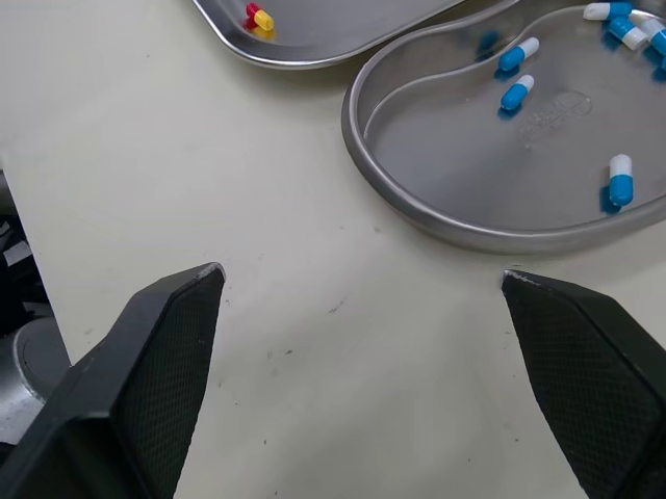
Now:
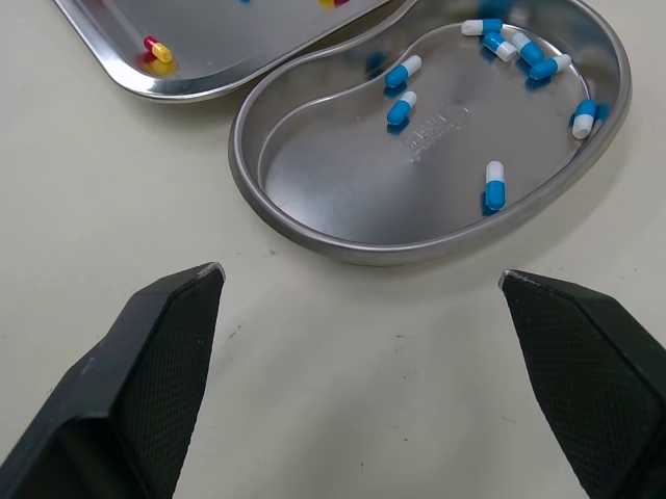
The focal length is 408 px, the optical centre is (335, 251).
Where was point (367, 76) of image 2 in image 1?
[477, 57]
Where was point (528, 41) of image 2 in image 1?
[662, 28]
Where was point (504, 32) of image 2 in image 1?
[633, 18]
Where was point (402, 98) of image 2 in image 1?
[518, 81]
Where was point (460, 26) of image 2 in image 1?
[582, 9]
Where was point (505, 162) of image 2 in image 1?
[634, 157]
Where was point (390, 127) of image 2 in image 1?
[502, 111]
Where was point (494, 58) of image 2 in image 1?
[619, 46]
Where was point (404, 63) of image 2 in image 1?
[521, 45]
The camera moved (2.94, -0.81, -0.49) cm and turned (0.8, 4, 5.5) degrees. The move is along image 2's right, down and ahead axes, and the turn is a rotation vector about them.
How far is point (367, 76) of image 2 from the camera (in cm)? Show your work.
Match in image 1: (477, 57)
Lens distortion: small
Without the rotation = (477, 57) rotated by (-0.8, -4, -5.5) degrees = (427, 57)
Shift in x = 427 − 367 = 60 px
Pixels from centre = 427 − 335 = 92 px
Depth = (focal length × move right − pixels from centre × move ahead) ÷ shift = (408 × 2.94 − 92 × (-0.49)) ÷ 60 = (1199.52 − (-45.08)) ÷ 60 = 1244.6 ÷ 60 = 20.7 cm
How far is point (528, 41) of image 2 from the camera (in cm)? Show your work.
Match in image 1: (662, 28)
Lens distortion: small
Without the rotation = (662, 28) rotated by (-0.8, -4, -5.5) degrees = (595, 19)
Shift in x = 595 − 528 = 67 px
Pixels from centre = 595 − 335 = 260 px
Depth = (focal length × move right − pixels from centre × move ahead) ÷ shift = (408 × 2.94 − 260 × (-0.49)) ÷ 67 = (1199.52 − (-127.4)) ÷ 67 = 1326.92 ÷ 67 = 19.8 cm
